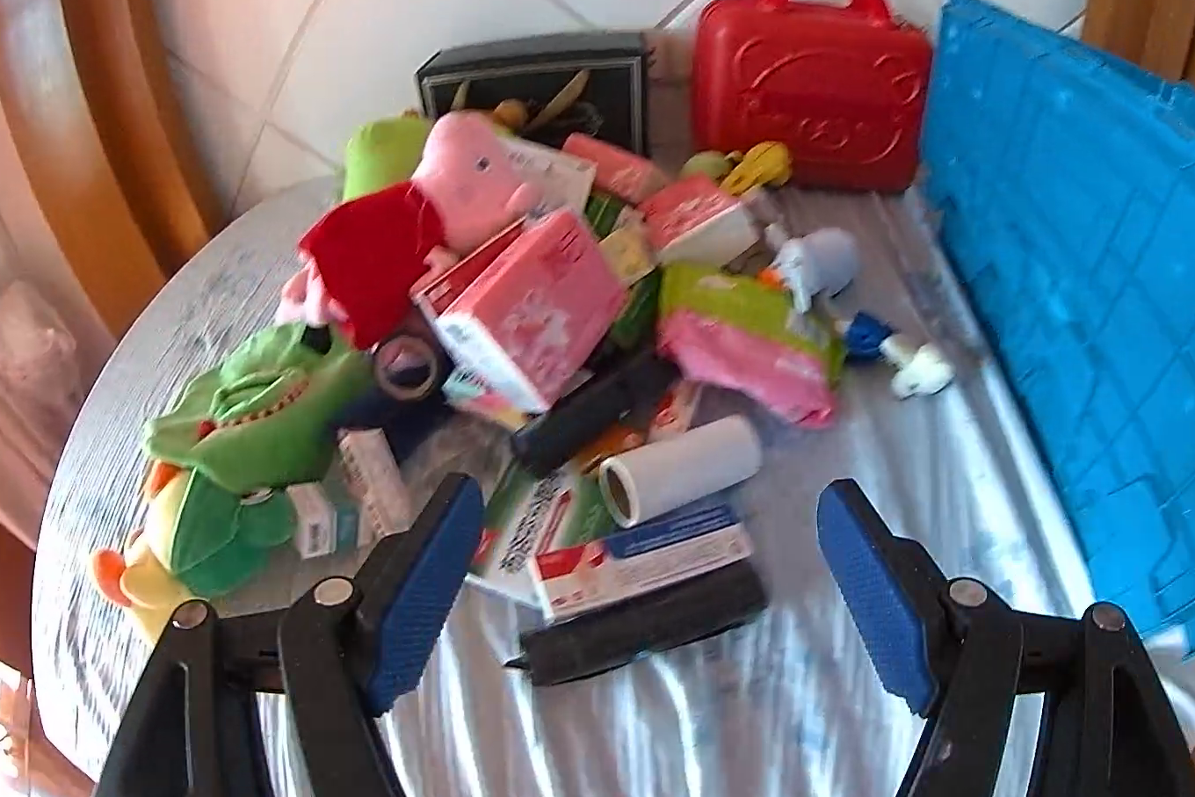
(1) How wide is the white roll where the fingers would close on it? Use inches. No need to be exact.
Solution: About 2 inches.
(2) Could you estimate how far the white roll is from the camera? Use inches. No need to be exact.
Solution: About 13 inches from the camera.
